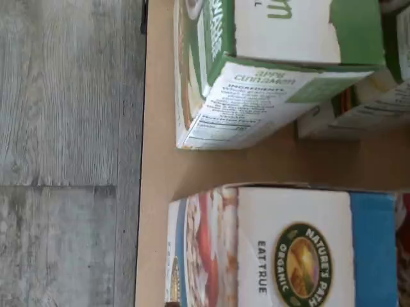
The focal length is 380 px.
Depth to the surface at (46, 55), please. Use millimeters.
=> 416 millimeters
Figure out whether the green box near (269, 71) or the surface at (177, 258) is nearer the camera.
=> the green box near (269, 71)
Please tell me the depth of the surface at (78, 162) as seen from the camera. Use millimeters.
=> 403 millimeters
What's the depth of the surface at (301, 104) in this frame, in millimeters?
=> 198 millimeters
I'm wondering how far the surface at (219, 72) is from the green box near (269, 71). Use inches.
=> 0.8 inches
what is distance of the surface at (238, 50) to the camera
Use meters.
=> 0.141 meters
